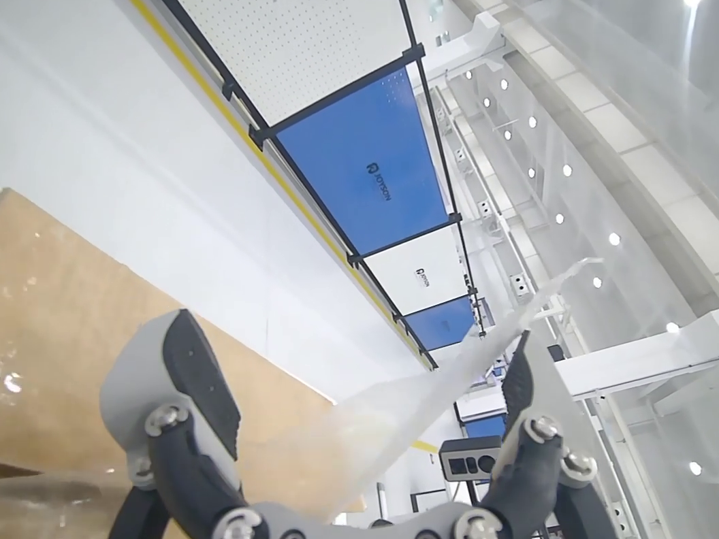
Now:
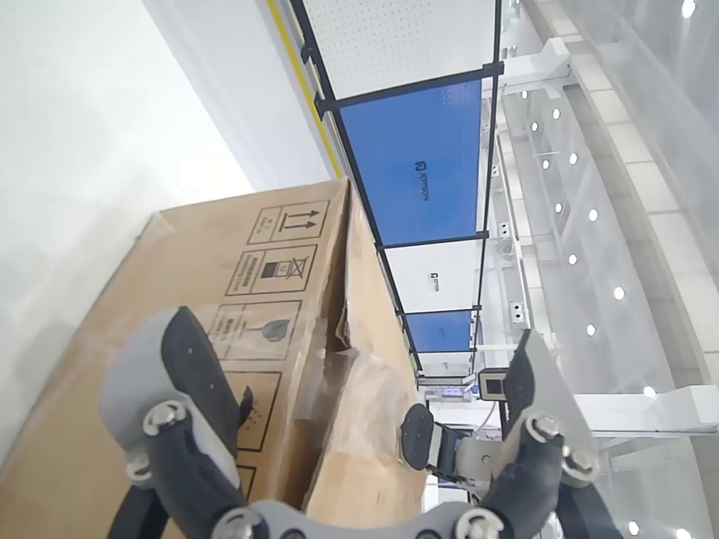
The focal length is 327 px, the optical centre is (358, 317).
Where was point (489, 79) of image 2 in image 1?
[412, 64]
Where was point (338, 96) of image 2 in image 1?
[271, 123]
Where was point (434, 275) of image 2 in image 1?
[420, 271]
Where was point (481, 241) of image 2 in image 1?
[455, 225]
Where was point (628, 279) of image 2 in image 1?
[619, 223]
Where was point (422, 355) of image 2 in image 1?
[434, 352]
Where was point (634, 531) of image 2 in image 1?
[697, 471]
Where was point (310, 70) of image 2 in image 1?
[236, 105]
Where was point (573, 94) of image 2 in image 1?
[515, 61]
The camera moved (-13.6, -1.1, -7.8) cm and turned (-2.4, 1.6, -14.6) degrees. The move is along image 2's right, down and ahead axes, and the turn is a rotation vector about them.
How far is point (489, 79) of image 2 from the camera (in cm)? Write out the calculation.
Match in image 1: (412, 64)
Lens distortion: too large to triangulate
Depth by eye ≈ 193.4 cm
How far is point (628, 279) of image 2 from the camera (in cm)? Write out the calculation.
Match in image 1: (619, 223)
Lens distortion: too large to triangulate
Depth by eye ≈ 549.3 cm
